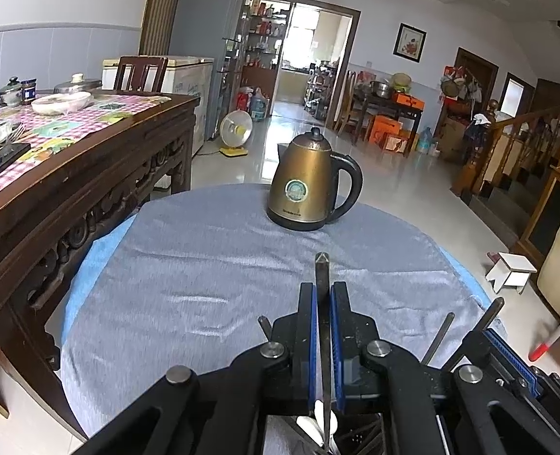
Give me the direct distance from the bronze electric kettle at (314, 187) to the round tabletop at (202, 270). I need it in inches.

12.1 in

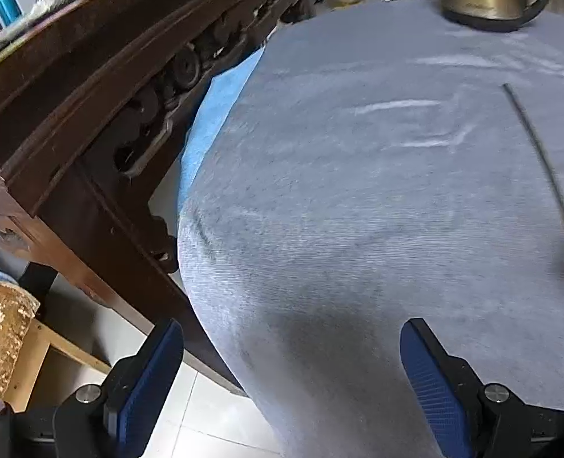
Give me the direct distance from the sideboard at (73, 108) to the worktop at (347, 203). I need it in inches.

9.7 in

